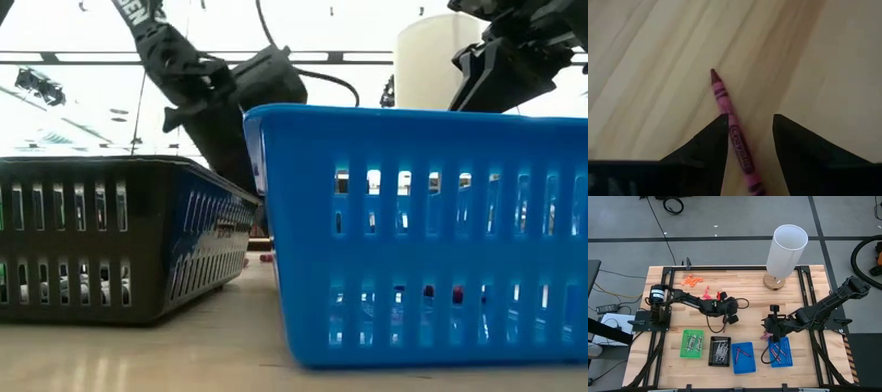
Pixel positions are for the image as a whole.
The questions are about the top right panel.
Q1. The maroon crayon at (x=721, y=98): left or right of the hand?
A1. Left.

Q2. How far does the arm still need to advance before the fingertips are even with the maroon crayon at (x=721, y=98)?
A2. 2.1 centimeters.

